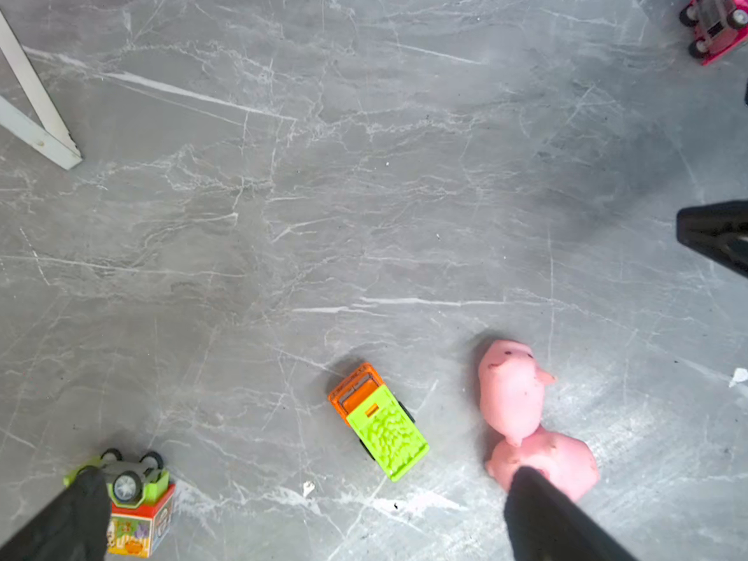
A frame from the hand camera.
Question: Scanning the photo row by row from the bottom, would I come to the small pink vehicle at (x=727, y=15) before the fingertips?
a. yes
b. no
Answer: b. no

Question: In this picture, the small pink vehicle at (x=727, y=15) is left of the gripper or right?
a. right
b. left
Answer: a. right

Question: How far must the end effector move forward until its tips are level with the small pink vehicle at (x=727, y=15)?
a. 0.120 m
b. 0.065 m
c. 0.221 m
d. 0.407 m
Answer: c. 0.221 m

